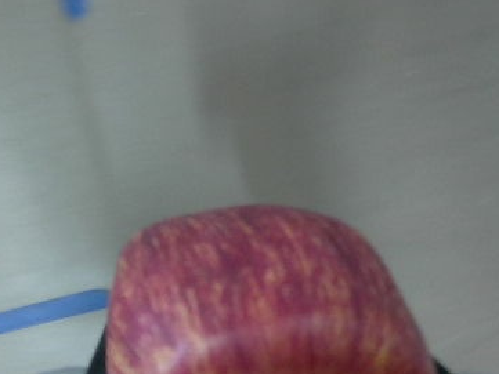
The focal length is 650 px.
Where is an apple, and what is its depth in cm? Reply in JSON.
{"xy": [263, 336], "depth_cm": 10.6}
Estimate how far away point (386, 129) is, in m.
0.274
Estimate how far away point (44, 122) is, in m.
0.278
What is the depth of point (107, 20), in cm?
27.0
